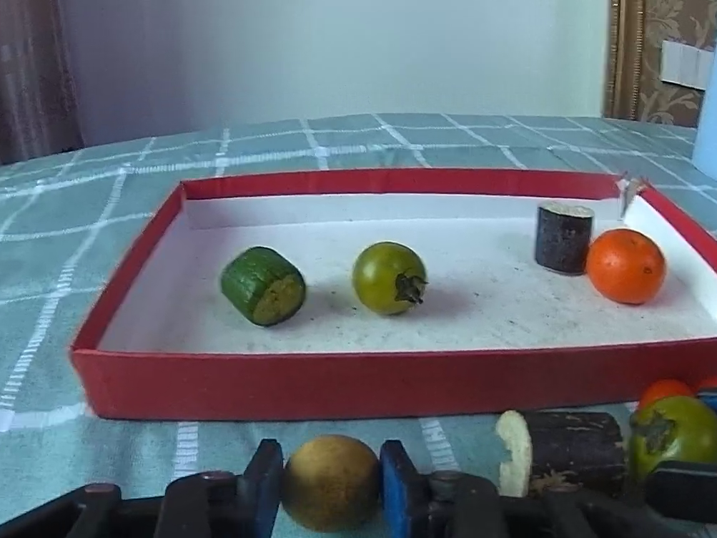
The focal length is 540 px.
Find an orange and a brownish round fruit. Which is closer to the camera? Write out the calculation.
Orange: at (624, 261), depth ≈ 24.5 cm
Brownish round fruit: at (330, 490), depth ≈ 13.5 cm
Depths: 13.5 < 24.5
Answer: brownish round fruit
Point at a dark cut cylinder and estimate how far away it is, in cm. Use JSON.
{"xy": [564, 229], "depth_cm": 27.4}
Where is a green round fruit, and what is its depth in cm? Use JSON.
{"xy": [683, 429], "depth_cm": 13.5}
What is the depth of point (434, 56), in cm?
102.7
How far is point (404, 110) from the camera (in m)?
1.104
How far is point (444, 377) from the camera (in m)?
0.183
